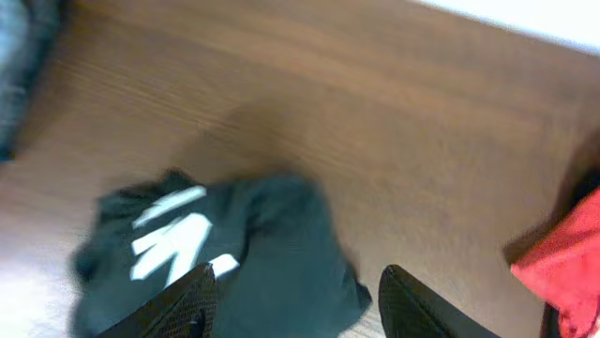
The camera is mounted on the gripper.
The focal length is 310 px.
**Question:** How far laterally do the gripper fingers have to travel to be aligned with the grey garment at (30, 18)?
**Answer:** Left by 0.305 meters.

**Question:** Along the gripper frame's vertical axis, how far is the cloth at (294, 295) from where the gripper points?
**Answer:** Down by 0.150 meters.

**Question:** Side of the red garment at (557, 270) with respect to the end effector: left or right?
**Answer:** Right.

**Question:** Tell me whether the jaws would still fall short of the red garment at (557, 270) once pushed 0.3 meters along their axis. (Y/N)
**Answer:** N.

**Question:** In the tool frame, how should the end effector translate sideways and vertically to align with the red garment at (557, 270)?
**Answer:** Right by 0.285 meters / down by 0.169 meters.

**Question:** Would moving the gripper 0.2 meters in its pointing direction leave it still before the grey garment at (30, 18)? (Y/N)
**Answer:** Y.

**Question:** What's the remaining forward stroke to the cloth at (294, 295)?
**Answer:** 0.133 meters.

